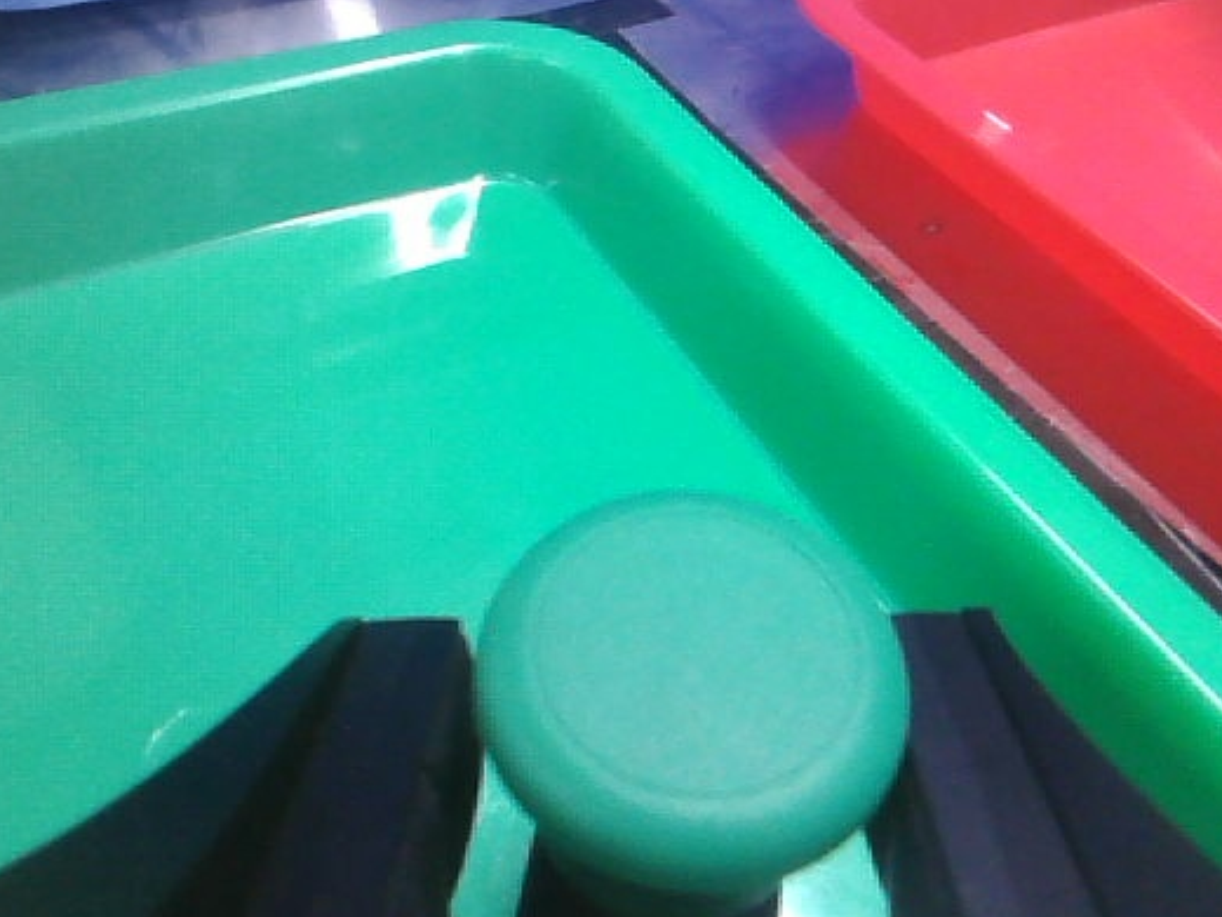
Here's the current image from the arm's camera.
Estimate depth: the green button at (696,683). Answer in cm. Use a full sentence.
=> The estimated depth of the green button at (696,683) from the camera is 9.8 cm.
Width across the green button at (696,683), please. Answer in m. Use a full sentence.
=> To fit around the green button at (696,683), the fingers should spread 0.037 m.
